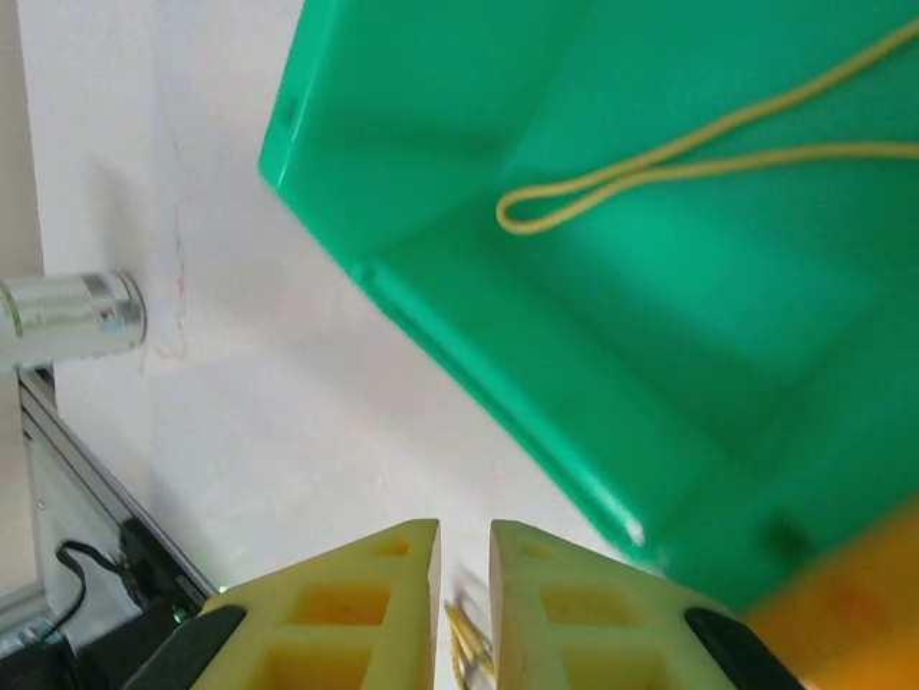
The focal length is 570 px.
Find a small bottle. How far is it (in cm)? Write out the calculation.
Position in the image: (59, 316)
Opposite edges: (67, 276), (74, 357)
Size in pixels = √((74 - 67)² + (357 - 276)²) = 81 px
Real size ≈ 4.5 cm
Distance = focal length · real size / size in pixels = 570 · 4.5 / 81 = 31.7 cm
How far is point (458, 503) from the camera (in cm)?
21.5
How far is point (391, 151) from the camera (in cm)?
13.2
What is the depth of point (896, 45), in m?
0.11
